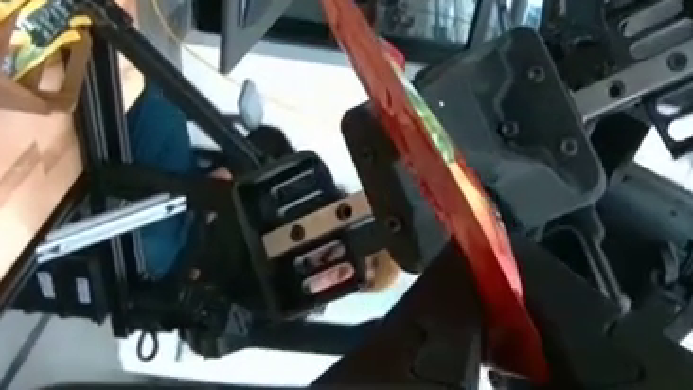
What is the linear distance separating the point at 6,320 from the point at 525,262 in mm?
620

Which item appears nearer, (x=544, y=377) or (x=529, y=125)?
(x=544, y=377)

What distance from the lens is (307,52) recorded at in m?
3.36

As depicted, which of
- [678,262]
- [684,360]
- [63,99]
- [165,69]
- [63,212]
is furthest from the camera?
[63,212]

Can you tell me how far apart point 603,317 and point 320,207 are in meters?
0.18

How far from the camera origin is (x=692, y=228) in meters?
0.26

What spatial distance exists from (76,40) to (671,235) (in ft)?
1.55

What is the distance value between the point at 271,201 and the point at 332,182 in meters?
0.03

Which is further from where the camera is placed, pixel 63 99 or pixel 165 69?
pixel 165 69

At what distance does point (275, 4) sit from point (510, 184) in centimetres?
108.1

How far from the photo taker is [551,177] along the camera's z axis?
0.579ft

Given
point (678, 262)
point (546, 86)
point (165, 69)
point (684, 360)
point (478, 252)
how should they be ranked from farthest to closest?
point (165, 69) → point (678, 262) → point (546, 86) → point (478, 252) → point (684, 360)

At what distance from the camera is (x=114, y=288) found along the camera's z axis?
2.696 ft

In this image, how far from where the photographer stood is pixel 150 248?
2.965 ft

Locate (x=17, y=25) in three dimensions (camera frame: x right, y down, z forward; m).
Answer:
(-0.234, -0.122, 0.455)

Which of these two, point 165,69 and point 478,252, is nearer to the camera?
point 478,252

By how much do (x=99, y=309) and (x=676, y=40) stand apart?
0.80 m

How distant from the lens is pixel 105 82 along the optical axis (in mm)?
667

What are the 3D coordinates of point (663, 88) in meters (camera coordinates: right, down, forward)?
(0.104, -0.035, 0.189)

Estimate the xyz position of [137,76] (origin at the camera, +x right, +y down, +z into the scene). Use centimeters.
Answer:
(-25.9, -14.9, 78.8)

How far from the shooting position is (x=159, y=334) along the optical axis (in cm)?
89.2

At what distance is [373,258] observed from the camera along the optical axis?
0.755 ft

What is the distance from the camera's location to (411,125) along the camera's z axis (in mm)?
87
